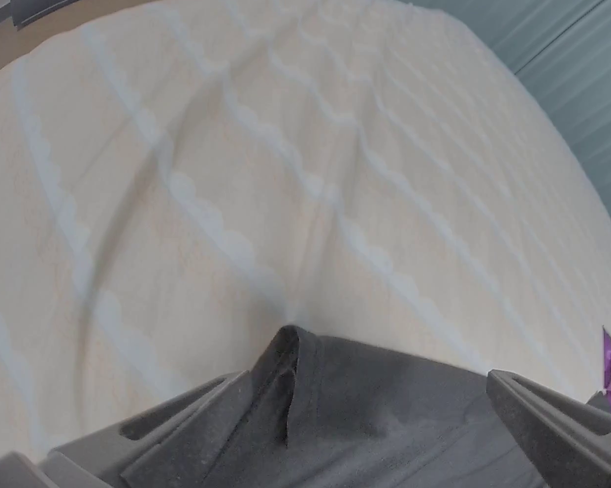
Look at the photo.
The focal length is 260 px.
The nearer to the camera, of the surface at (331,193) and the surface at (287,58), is the surface at (331,193).
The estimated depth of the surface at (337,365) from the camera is 0.13 m.
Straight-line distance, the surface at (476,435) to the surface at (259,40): 0.42 m.
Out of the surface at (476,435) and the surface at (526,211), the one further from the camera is the surface at (526,211).
